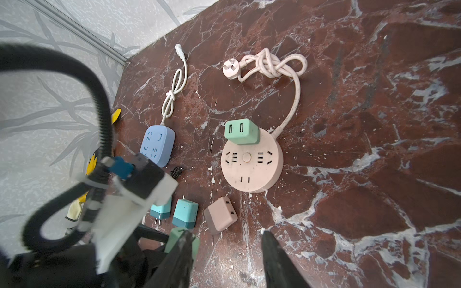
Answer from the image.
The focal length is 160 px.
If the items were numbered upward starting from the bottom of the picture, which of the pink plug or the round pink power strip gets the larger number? The round pink power strip
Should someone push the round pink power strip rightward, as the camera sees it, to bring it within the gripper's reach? No
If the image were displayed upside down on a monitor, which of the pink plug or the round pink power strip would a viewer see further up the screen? The pink plug
